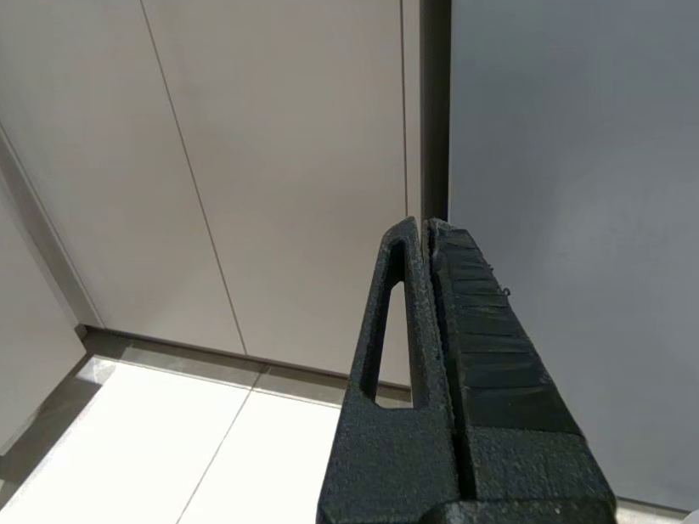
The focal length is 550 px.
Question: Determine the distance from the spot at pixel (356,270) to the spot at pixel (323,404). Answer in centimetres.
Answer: 35.0

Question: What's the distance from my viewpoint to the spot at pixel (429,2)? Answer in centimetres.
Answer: 55.5

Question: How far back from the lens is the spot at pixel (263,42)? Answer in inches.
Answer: 24.4

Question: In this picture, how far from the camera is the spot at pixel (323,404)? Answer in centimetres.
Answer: 103.0

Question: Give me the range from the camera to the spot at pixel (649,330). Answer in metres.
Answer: 0.586

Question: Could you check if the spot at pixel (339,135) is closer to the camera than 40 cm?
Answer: No.

